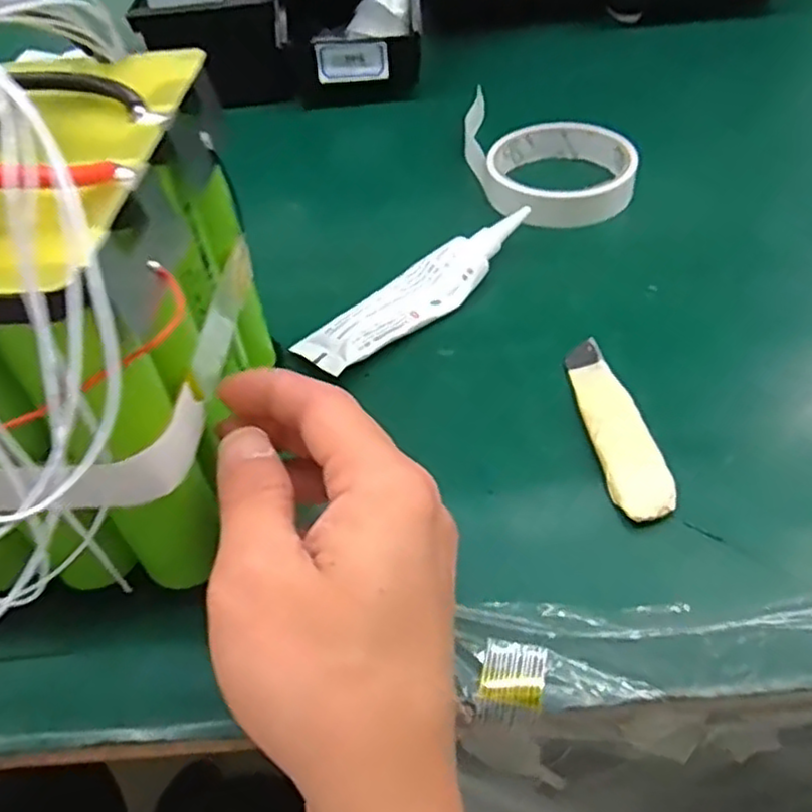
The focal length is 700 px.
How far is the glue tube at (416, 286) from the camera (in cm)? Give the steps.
Endpoints: (307, 360), (529, 212)
Physical size ≈ 13.8 cm
Apparent size = √((529 - 307)² + (360 - 212)²) = 267 px
Distance from the camera = focal length × physical size / apparent size = 700 × 13.8 / 267 = 36.2 cm
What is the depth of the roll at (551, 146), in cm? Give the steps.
Endpoints: (464, 140), (633, 195)
Physical size ≈ 11.5 cm
Apparent size = √((633 - 464)² + (195 - 140)²) = 178 px
Distance from the camera = focal length × physical size / apparent size = 700 × 11.5 / 178 = 45.2 cm
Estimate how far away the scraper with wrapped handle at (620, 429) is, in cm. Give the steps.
Endpoints: (575, 346), (657, 519)
Physical size ≈ 8.1 cm
Apparent size = √((657 - 575)² + (519 - 346)²) = 191 px
Distance from the camera = focal length × physical size / apparent size = 700 × 8.1 / 191 = 29.7 cm
